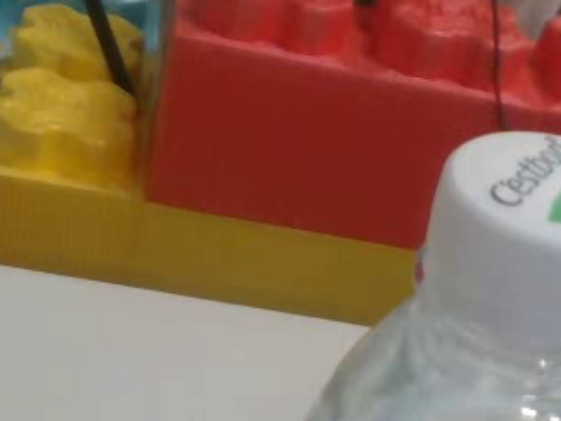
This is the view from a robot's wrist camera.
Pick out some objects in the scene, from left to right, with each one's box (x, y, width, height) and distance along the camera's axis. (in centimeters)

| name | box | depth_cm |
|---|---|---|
| yellow toy block | [4, 4, 140, 77] | 105.5 |
| yellow toy block | [137, 203, 278, 122] | 97.1 |

